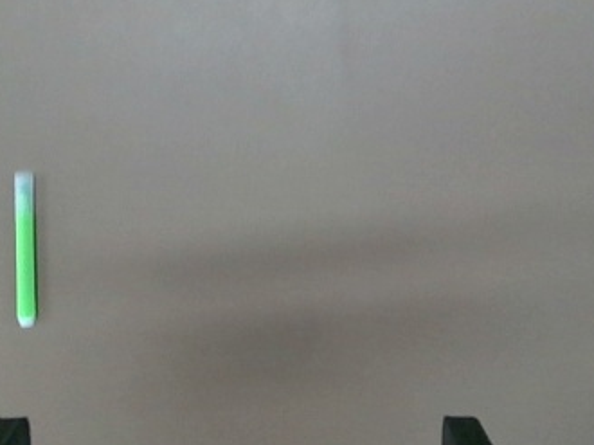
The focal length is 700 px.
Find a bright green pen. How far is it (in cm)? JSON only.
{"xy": [26, 181], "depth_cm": 59.6}
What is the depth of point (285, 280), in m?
0.603
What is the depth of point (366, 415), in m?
0.619
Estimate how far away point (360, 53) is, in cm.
57.0
